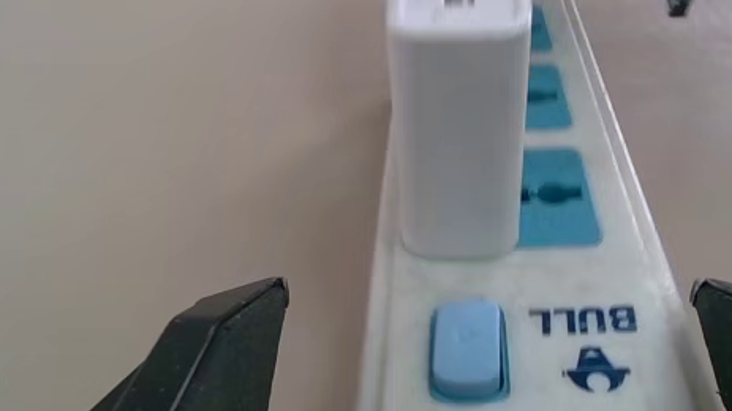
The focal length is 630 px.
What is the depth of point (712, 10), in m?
0.266
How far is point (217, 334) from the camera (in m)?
0.077
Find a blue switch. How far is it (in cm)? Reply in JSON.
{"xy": [467, 329], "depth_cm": 10.6}
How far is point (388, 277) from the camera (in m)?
0.121
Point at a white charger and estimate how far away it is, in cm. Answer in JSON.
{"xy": [459, 5], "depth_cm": 10.0}
